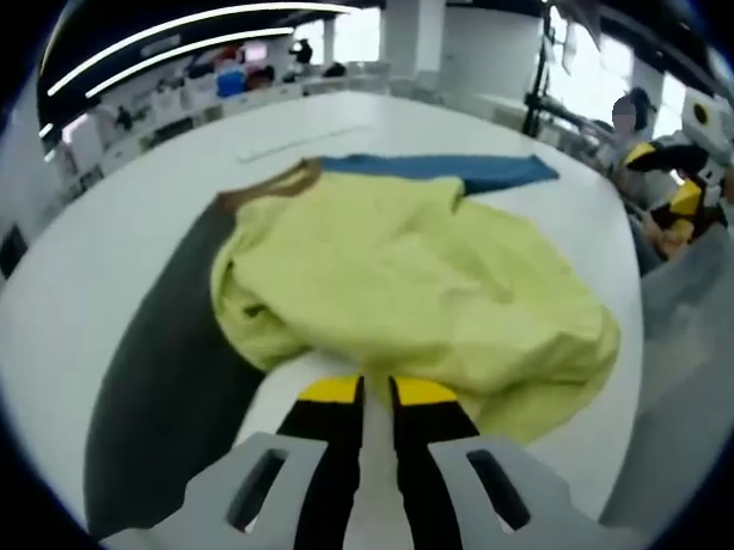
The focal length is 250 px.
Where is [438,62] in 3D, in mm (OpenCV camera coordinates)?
(1161, -3547, 3031)

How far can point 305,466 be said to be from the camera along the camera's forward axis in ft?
0.164

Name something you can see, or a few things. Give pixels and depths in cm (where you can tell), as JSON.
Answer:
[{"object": "brown collar", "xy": [269, 187], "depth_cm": 26.6}, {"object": "dark grey sleeve", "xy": [161, 360]}, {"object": "blue sleeve", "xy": [460, 169], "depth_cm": 32.1}, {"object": "white table", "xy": [126, 217]}]

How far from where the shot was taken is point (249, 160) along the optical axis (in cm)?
35.4

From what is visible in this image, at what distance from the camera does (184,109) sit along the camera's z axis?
53.74 inches

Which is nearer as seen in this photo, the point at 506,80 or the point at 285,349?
the point at 285,349

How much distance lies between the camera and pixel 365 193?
0.852 ft

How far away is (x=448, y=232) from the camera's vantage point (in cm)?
21.0

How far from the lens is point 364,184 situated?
275 millimetres

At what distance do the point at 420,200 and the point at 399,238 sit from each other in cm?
6.4

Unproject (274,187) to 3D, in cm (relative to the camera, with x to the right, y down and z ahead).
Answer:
(-10.5, -9.8, 26.2)

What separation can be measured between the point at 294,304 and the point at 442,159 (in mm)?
325

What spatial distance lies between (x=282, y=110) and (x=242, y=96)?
1544 millimetres

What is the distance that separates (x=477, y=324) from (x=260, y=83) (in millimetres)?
2509

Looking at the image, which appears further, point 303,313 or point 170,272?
point 170,272

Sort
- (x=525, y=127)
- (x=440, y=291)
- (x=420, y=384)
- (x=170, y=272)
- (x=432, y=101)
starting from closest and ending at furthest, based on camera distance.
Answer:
(x=420, y=384) < (x=440, y=291) < (x=170, y=272) < (x=525, y=127) < (x=432, y=101)

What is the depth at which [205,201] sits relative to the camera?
0.875ft

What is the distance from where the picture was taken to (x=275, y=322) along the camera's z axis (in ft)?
0.460
